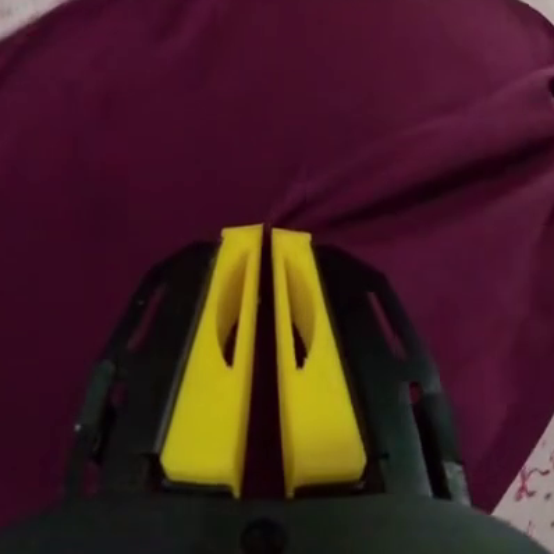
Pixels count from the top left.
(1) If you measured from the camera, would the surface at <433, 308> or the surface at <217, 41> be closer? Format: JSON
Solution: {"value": "surface at <433, 308>"}
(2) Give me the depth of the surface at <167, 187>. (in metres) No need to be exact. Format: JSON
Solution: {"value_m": 0.17}
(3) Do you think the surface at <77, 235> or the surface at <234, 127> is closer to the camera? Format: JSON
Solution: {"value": "surface at <77, 235>"}
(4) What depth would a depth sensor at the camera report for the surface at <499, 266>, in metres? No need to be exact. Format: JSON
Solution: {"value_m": 0.18}
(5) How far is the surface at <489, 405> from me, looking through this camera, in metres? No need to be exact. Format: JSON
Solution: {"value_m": 0.17}
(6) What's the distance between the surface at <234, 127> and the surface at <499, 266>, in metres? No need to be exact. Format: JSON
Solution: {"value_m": 0.15}
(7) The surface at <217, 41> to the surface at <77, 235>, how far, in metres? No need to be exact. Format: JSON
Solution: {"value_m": 0.14}
